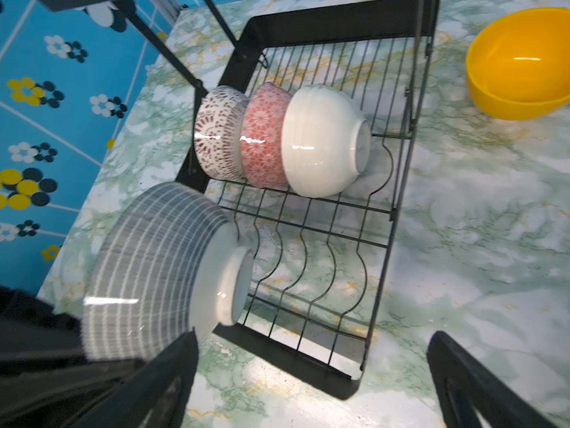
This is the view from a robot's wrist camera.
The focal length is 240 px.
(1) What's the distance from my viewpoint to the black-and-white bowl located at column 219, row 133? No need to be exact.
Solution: 276 mm
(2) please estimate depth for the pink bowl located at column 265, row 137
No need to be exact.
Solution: 245 mm
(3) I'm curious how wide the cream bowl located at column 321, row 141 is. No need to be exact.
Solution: 94 mm
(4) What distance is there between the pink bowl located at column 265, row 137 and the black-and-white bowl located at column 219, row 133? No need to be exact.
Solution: 67 mm
